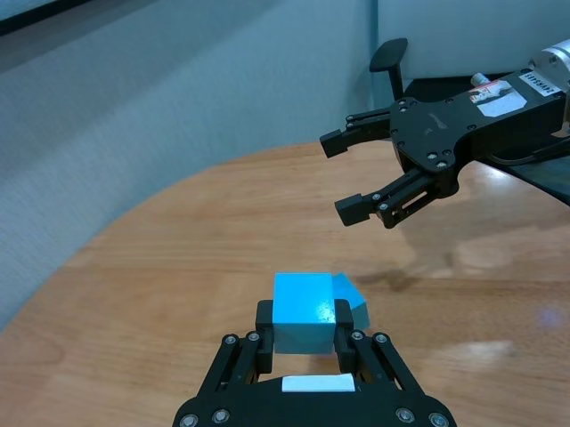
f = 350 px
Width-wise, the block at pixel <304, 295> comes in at 2.9cm.
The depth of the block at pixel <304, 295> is 17.3cm.
